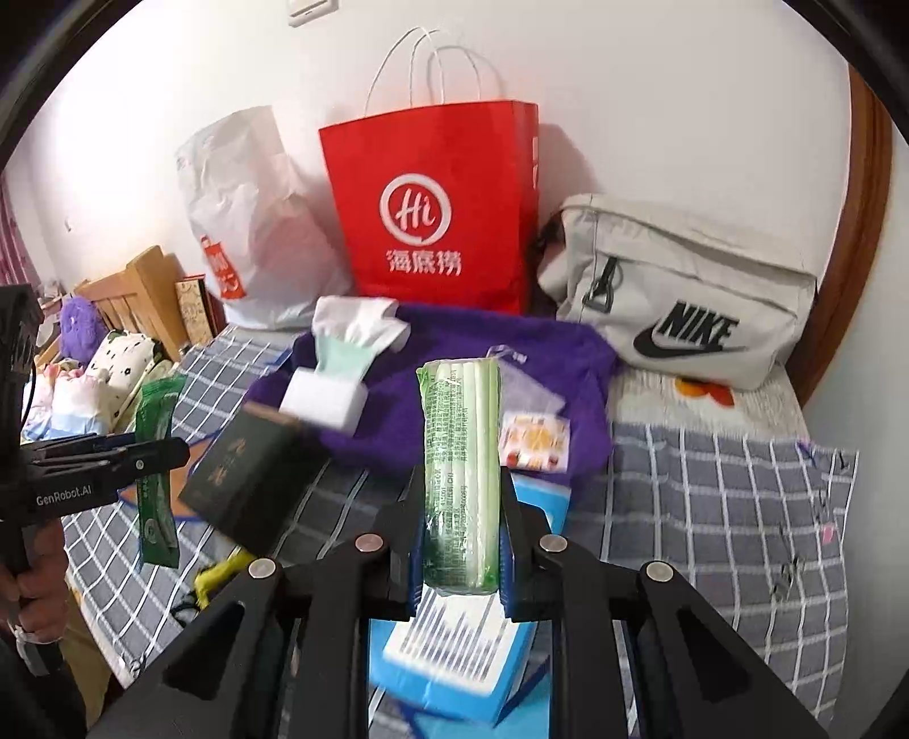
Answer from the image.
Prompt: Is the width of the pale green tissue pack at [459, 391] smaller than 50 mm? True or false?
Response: True

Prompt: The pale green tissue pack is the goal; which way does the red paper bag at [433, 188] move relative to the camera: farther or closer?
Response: Closer

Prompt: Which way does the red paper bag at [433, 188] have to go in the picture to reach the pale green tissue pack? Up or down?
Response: Down

